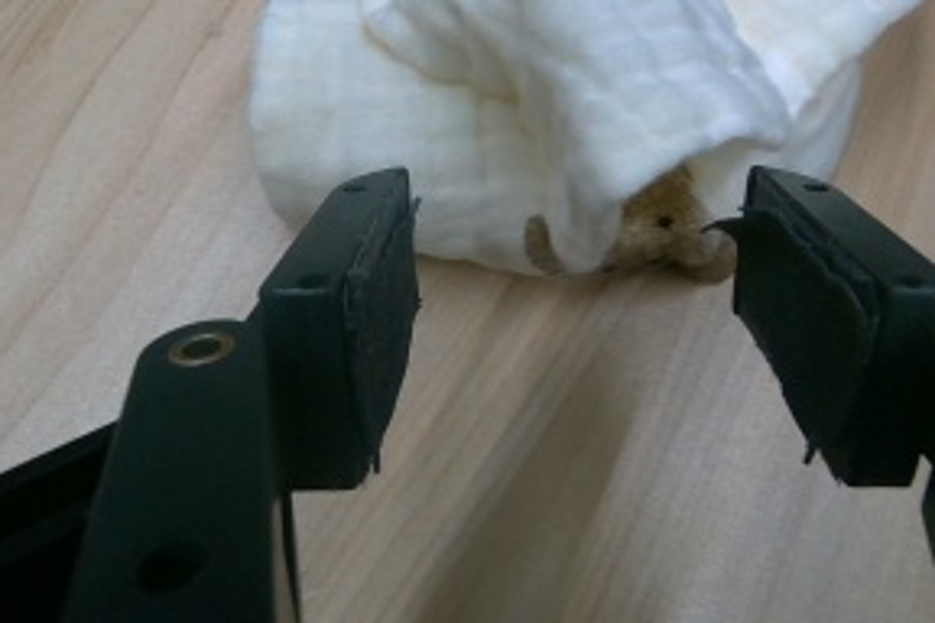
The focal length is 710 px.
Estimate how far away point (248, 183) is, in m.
0.14
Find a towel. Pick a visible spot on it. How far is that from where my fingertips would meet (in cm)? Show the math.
Where the fingertips would meet: at (593, 274), depth ≈ 11.2 cm
Towel: at (573, 21), depth ≈ 9.1 cm
Ahead = object depth - fingertip depth = 9.1 - 11.2 = -2.1 cm
Right of the fingertips ≈ -0.5 cm
Down from the fingertips ≈ -3.4 cm
Straight-line distance = sqrt(ahead^2 + right^2 + down^2) = sqrt((-2.1)^2 + (-0.5)^2 + (-3.4)^2) = 4.0 cm
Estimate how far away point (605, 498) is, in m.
0.12
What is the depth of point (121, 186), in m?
0.14
